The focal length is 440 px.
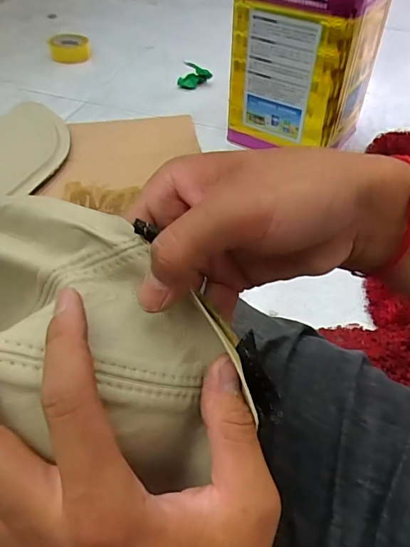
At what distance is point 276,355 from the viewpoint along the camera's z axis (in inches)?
14.99

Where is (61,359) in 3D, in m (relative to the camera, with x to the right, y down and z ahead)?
(-0.054, 0.033, 0.165)

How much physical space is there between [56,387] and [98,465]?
32 mm

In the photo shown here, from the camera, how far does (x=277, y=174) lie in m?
0.187

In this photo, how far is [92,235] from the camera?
22.1cm

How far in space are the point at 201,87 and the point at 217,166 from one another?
1.037 meters

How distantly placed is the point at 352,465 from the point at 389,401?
67 mm

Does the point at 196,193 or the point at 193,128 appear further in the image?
the point at 193,128

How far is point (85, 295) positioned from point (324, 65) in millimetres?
725

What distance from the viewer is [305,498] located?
340mm

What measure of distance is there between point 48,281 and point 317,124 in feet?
2.513

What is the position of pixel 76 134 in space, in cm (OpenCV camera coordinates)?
(-28.5, -30.7, 96.4)

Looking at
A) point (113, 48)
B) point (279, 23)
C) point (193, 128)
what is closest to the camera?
point (279, 23)

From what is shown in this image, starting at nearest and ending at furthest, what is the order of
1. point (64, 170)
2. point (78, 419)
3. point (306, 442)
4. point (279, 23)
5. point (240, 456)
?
point (78, 419)
point (240, 456)
point (306, 442)
point (279, 23)
point (64, 170)

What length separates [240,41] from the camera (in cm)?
82.2

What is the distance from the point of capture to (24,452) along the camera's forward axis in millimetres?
169

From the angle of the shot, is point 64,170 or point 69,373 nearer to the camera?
point 69,373

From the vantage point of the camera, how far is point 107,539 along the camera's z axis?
0.151 m

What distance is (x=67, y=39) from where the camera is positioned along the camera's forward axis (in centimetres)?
127.6

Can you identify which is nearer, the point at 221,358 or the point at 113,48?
the point at 221,358

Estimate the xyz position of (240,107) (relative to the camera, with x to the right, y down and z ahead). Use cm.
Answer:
(7.5, -34.8, 91.2)

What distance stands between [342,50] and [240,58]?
0.199 metres

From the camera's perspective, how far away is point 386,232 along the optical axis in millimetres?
224
